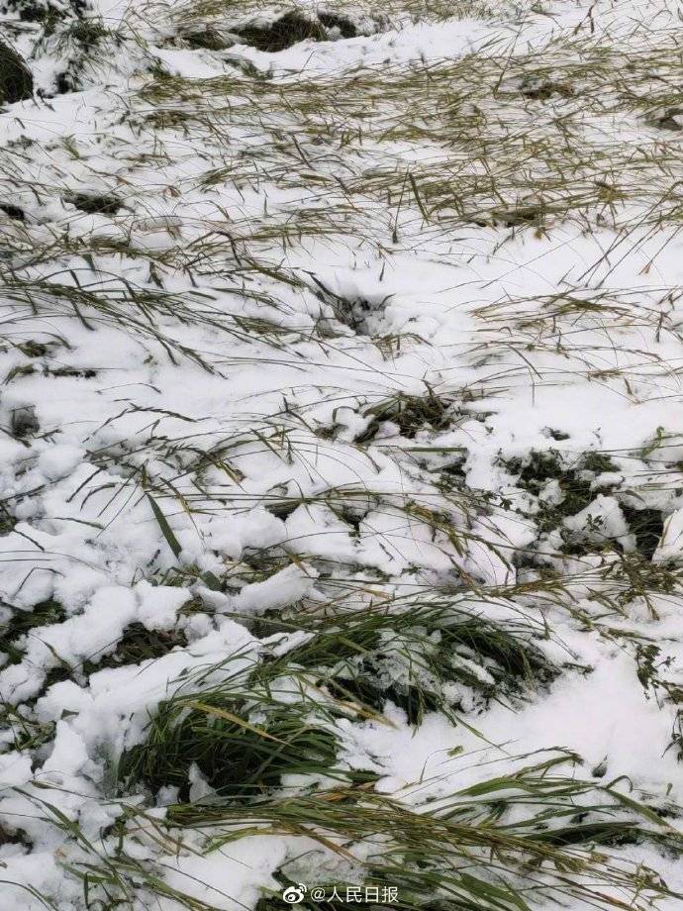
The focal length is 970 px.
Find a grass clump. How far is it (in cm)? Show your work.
Position in the image: (414, 657)
Edge pixels: (259, 665), (556, 671)
Apparent size = sqrt((556 - 259)**2 + (671 - 665)**2) = 297 px
Actual size ~ 42.0 cm
Distance = focal length * actual size / apparent size = 970 * 42.0 / 297 = 137.2 cm
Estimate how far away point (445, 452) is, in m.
1.719
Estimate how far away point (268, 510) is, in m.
1.591
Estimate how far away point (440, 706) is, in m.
1.335
